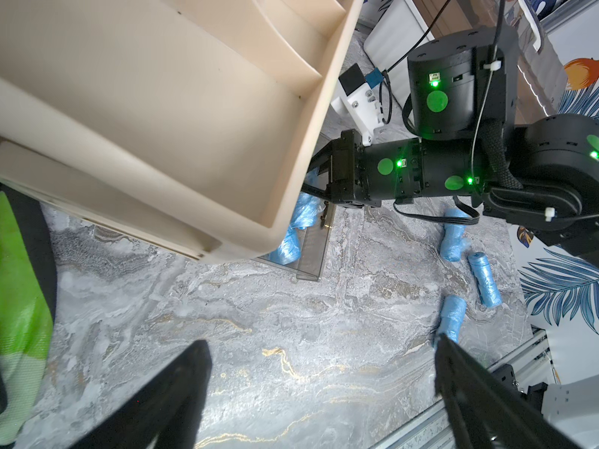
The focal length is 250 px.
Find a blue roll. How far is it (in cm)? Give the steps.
Position in the image: (491, 300)
Edge pixels: (475, 252), (494, 307)
Size in the image = sqrt((494 - 475)^2 + (307 - 252)^2) = 58 px
Actual size: about 12.2 cm
Depth = focal length * actual size / size in the image = 250 * 12.2 / 58 = 52.6 cm
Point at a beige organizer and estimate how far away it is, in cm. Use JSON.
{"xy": [231, 64], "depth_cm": 16.0}
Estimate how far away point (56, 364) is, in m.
0.240
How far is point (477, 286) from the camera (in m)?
0.575
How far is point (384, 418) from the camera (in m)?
0.402
